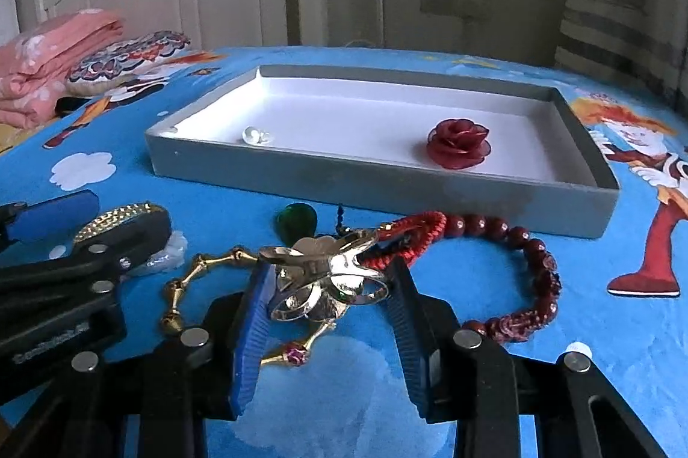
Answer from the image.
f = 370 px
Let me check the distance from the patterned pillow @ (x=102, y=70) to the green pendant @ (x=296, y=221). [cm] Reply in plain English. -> The green pendant @ (x=296, y=221) lies at a distance from the patterned pillow @ (x=102, y=70) of about 85 centimeters.
